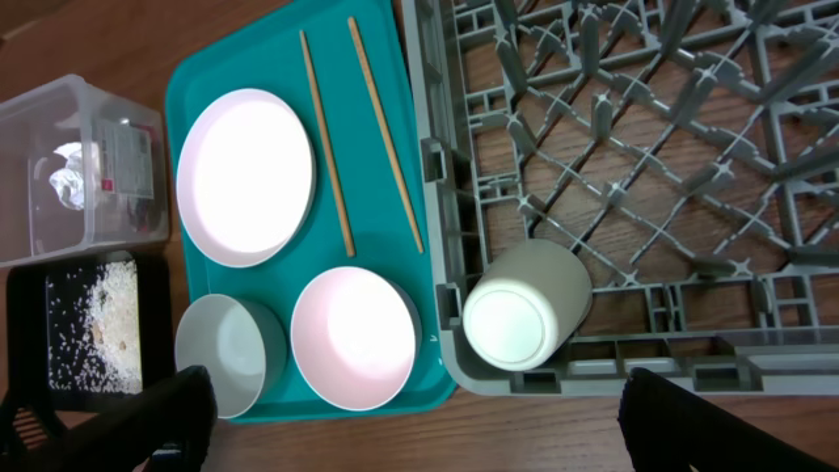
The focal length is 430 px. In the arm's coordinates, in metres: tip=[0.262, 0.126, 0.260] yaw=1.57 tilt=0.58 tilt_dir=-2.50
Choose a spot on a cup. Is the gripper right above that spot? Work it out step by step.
Cup: pixel (525, 308)
Where the gripper would land: (516, 303)
Gap right in the picture ≈ 0.004 m
Gap up in the picture ≈ -0.003 m
Picture right, in the arm's axes = (cos(yaw), sin(yaw)) = (cos(1.57), sin(1.57)) = (0.001, 1.000)
Picture up, in the arm's axes = (-sin(yaw), cos(yaw)) = (-1.000, 0.001)
Move = gap right × picture right + gap up × picture up = 0.004 × (0.001, 1.000) + (-0.003) × (-1.000, 0.001) = (0.003, 0.004) m
Target = tip + move = (0.262, 0.126) + (0.003, 0.004) = (0.265, 0.130) m
Length of the move = √(0.003² + 0.004²) = 0.005 m
Lined up (within 0.02 m)? 0.005 < 0.02, so yes
